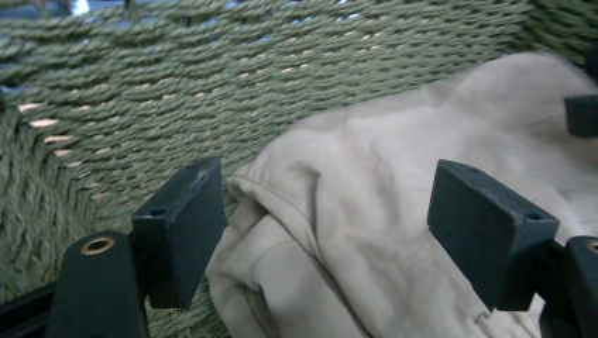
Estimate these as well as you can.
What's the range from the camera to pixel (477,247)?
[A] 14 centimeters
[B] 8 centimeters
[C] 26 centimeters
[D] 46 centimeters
[B]
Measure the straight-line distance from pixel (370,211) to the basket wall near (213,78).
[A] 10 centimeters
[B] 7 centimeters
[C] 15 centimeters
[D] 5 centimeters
[A]
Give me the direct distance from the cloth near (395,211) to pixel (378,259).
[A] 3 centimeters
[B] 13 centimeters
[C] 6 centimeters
[A]
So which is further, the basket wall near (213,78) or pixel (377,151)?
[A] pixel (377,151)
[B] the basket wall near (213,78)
[A]
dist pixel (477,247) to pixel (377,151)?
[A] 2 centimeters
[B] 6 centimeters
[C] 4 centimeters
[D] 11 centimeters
[D]
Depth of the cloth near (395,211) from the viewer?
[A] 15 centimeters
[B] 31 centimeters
[A]
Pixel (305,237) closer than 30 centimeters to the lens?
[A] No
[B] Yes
[B]
